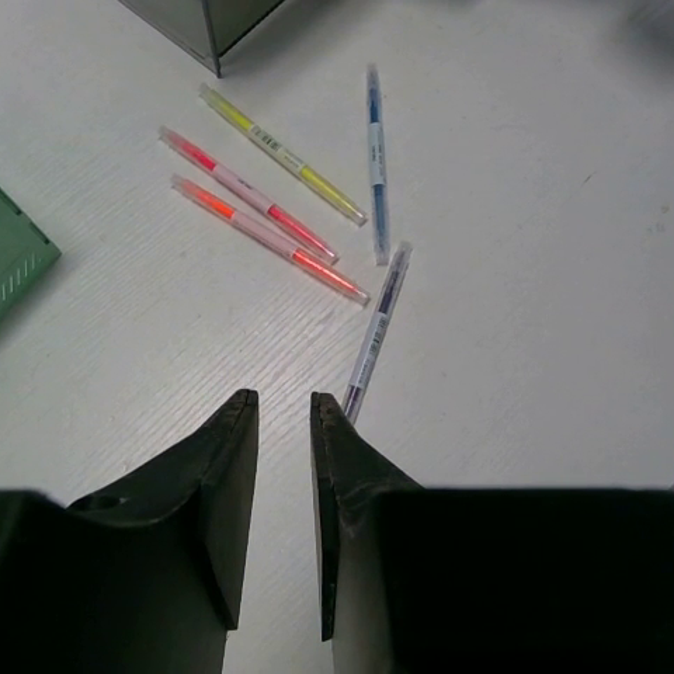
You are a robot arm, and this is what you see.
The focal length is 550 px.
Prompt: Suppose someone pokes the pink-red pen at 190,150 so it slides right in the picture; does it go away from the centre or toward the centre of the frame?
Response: Toward the centre

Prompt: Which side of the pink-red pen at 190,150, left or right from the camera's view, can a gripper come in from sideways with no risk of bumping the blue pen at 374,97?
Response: Left

